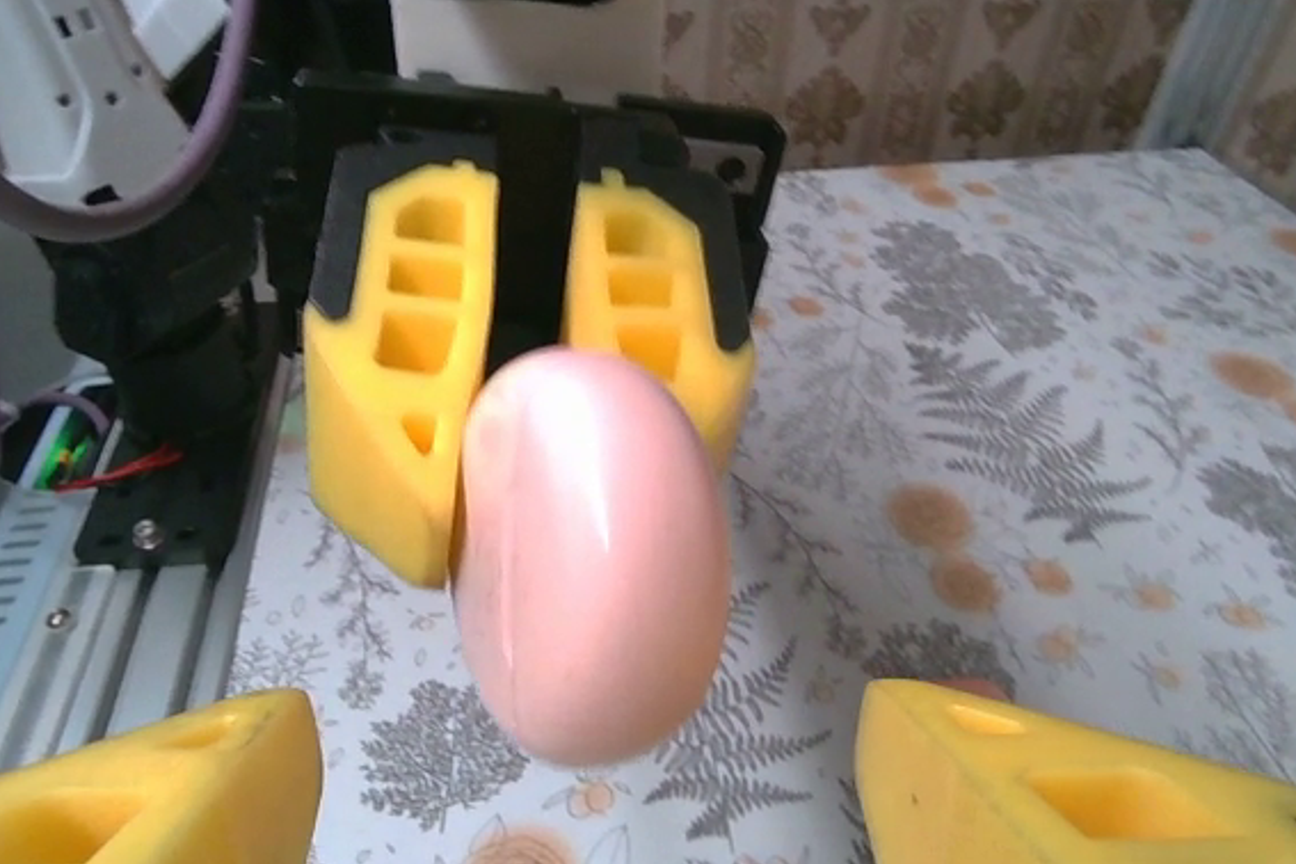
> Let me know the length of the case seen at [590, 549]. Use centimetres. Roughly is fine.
5
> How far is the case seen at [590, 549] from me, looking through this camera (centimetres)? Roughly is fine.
9
